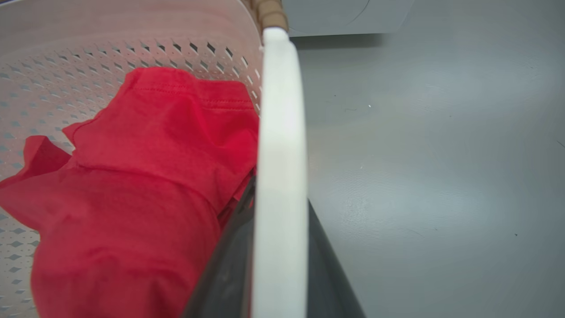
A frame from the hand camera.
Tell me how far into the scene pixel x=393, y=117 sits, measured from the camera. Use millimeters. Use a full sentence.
The depth of pixel x=393, y=117 is 231 millimeters.
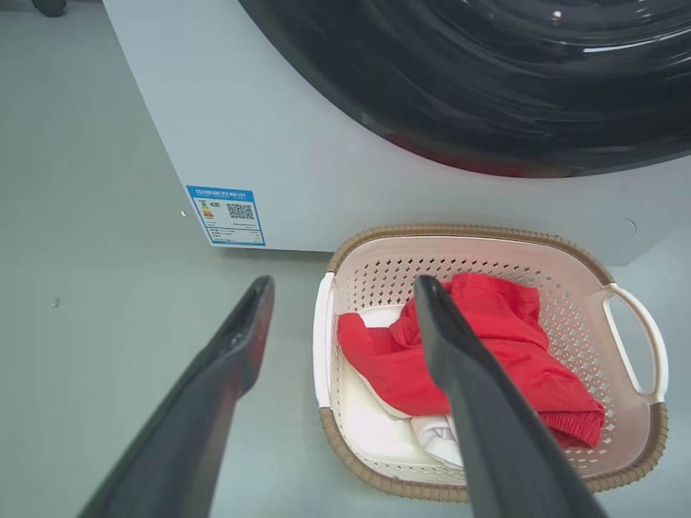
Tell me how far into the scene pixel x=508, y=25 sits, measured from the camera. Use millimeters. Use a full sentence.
The depth of pixel x=508, y=25 is 241 millimeters.
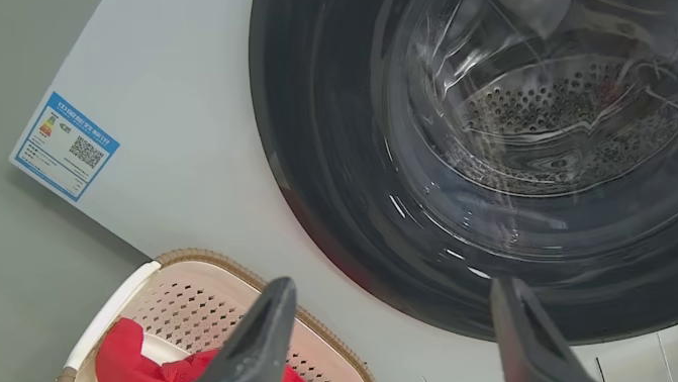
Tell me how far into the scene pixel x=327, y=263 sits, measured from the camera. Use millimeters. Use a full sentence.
The depth of pixel x=327, y=263 is 519 millimeters.
